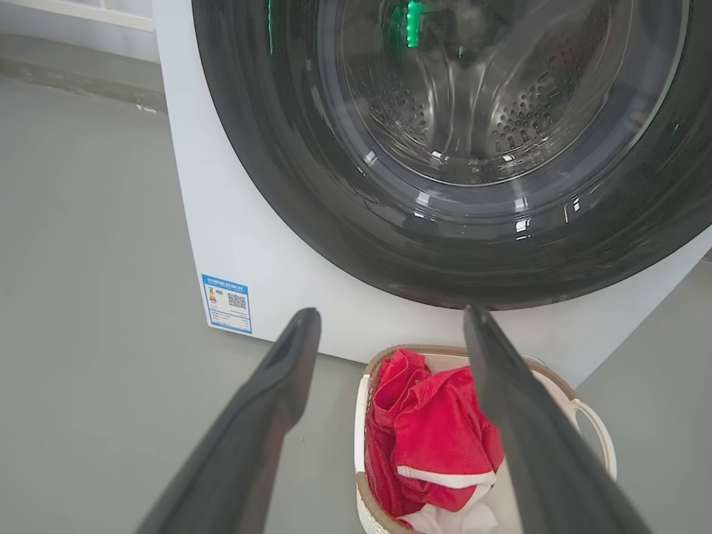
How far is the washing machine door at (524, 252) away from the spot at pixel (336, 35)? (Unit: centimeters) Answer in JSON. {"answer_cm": 30}
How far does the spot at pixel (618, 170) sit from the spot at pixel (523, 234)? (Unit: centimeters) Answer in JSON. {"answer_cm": 11}
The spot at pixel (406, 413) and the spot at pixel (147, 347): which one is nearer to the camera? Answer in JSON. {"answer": "spot at pixel (406, 413)"}
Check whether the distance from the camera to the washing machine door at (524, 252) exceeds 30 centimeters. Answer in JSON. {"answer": true}
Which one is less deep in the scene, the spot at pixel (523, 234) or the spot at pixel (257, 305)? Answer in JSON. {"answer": "spot at pixel (523, 234)"}
